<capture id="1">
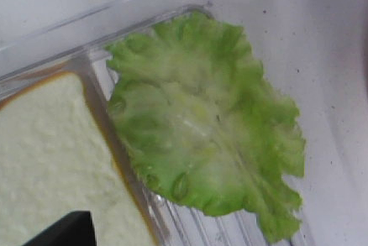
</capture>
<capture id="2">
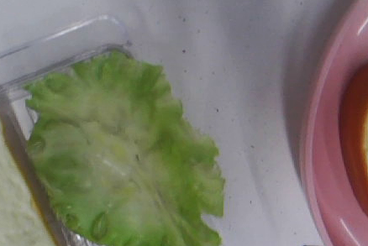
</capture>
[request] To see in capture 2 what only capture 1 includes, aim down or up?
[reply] down
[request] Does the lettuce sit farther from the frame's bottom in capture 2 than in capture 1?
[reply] no
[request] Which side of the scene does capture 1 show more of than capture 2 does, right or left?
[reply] left
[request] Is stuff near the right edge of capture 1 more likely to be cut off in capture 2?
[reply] no
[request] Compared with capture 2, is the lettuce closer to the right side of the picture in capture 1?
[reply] yes
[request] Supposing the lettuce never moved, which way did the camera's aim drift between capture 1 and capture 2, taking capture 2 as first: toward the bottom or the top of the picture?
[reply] the bottom
